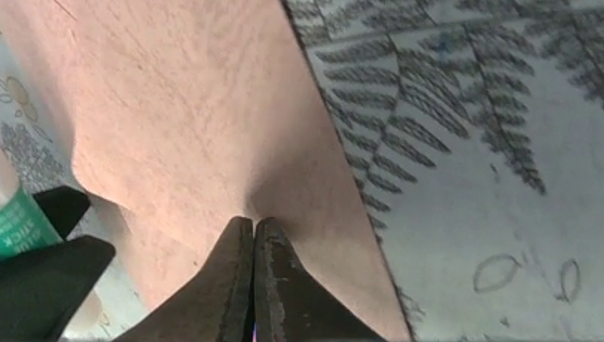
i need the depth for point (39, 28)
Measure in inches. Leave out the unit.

6.6

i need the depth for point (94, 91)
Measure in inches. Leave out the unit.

6.6

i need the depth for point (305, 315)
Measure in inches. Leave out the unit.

3.4

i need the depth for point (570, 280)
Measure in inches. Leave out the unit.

4.3

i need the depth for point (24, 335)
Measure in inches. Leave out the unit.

7.3

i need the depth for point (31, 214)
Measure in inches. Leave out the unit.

6.9

